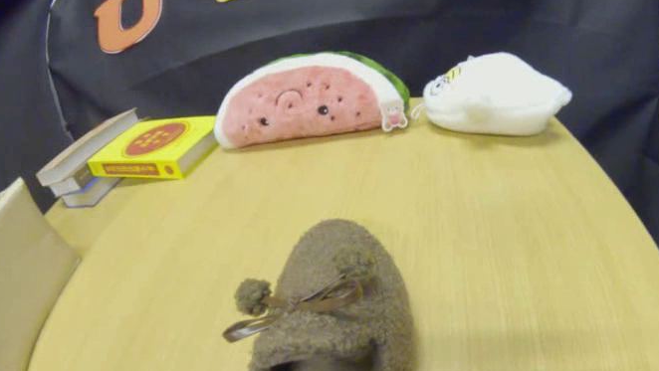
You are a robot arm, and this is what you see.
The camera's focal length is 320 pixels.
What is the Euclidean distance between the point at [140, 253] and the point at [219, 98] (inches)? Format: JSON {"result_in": 23.2}
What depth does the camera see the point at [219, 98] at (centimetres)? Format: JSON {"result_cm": 81.1}
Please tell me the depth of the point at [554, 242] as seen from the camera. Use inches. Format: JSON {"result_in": 9.4}
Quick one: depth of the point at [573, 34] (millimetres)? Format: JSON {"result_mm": 481}
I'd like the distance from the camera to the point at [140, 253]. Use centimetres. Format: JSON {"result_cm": 34.9}
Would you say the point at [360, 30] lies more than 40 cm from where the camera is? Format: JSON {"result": true}
